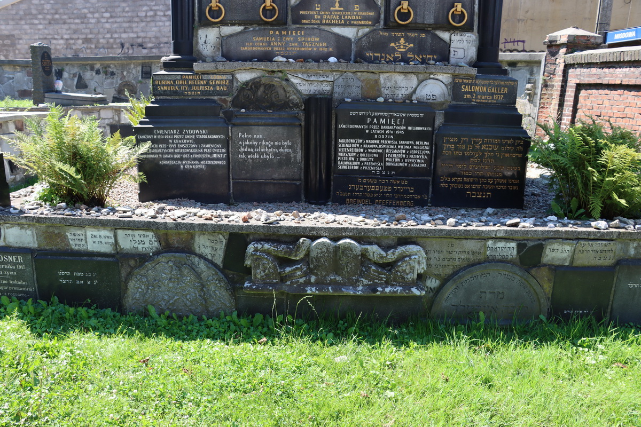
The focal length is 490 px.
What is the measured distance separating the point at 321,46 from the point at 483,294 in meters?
2.86

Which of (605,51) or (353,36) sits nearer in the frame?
(353,36)

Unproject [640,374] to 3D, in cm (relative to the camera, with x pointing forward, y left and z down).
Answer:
(310, -204, 103)

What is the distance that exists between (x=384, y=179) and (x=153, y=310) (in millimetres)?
2447

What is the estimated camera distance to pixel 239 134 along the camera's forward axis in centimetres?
479

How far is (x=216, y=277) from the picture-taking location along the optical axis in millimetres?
3799

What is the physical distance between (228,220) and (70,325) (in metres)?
1.40

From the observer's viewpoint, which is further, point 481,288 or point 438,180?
point 438,180

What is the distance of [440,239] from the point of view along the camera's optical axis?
12.2 ft

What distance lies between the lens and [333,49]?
193 inches

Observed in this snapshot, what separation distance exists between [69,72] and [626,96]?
1896 centimetres

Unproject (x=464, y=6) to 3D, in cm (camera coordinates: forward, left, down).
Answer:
(486, -145, -208)

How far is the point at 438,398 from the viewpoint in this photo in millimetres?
2854

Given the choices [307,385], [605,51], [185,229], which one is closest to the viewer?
[307,385]

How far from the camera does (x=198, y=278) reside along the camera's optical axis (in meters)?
3.81

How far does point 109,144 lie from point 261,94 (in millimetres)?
1493

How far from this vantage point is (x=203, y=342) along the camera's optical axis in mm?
3445

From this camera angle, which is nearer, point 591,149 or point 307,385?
point 307,385

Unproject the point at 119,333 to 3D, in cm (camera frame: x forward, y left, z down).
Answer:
(357, 147, 88)

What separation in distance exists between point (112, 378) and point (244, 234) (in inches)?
53.0

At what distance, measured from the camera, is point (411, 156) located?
473 cm

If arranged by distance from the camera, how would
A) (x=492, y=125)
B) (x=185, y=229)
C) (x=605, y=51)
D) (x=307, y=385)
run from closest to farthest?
(x=307, y=385)
(x=185, y=229)
(x=492, y=125)
(x=605, y=51)

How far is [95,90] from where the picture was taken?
1911 centimetres
